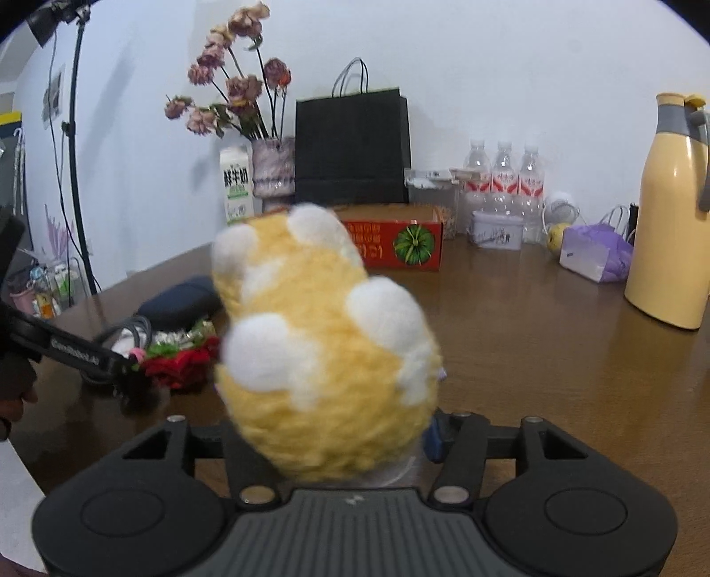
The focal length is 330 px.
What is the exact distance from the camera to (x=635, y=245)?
1.103 ft

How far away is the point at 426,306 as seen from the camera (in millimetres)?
352

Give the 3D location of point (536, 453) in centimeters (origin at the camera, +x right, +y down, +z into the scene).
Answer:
(4.4, 3.2, 6.7)

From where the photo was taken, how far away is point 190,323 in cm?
30.1

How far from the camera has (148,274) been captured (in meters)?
0.545

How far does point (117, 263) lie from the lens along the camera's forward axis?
1241 millimetres

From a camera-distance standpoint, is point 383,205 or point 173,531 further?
point 383,205

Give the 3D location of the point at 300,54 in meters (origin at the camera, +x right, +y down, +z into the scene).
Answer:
(-0.146, -0.705, 0.655)

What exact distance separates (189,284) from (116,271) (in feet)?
4.360

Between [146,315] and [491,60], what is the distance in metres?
0.824

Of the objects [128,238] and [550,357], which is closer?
[550,357]

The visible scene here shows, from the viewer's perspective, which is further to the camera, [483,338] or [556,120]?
[556,120]

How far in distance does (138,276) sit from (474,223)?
66.0 centimetres

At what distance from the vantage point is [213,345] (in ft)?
0.766

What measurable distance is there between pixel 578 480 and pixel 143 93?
4.796ft

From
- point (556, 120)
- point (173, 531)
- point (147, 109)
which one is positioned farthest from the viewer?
point (147, 109)

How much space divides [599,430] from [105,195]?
1.721 metres

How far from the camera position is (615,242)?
16.31 inches

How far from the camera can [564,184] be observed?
0.599 metres

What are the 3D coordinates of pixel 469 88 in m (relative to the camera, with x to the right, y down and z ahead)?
(0.259, -0.529, 0.583)

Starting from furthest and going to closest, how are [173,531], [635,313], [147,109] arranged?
1. [147,109]
2. [635,313]
3. [173,531]

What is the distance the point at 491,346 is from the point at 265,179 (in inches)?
25.76

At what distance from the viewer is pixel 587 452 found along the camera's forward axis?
62mm
